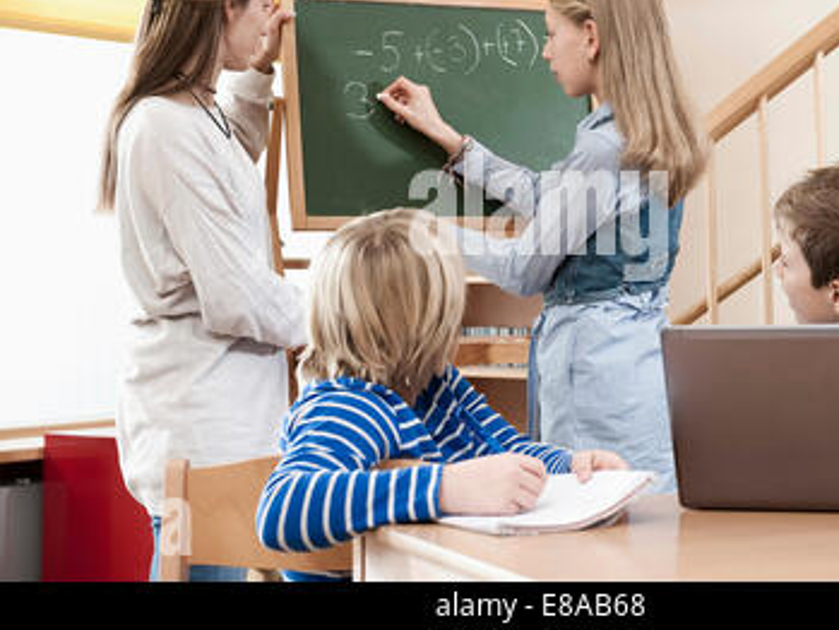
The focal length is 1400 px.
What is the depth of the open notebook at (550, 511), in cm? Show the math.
Edges: (440, 518), (626, 506)
True size: about 16.8 cm
Size in the image = sqrt((626 - 440)^2 + (518 - 506)^2) = 186 px
Distance = focal length * true size / size in the image = 1400 * 16.8 / 186 = 126.5 cm
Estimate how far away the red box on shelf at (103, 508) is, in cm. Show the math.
Edges: (96, 434), (96, 581)
True size: about 36.1 cm
Size in the image = 581 - 434 = 147 px
Distance = focal length * true size / size in the image = 1400 * 36.1 / 147 = 343.8 cm
